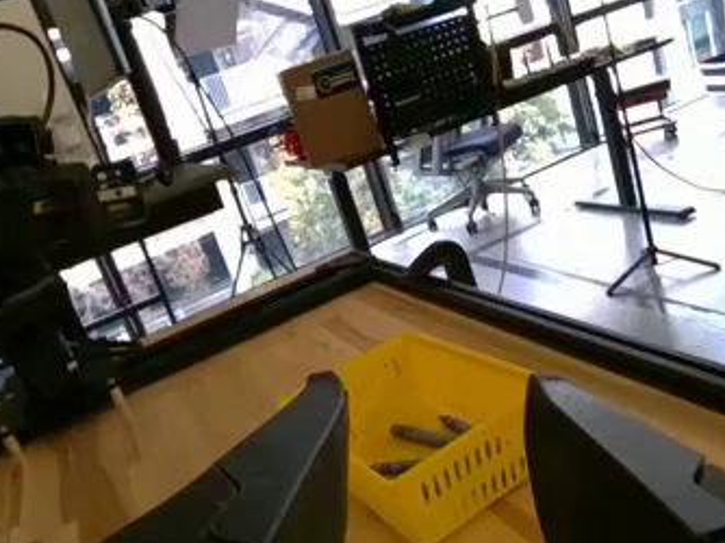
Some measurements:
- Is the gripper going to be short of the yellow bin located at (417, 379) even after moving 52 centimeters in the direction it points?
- No
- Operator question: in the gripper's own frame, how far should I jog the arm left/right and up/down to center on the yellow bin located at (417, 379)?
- Right: 1.5 centimeters; down: 18.6 centimeters
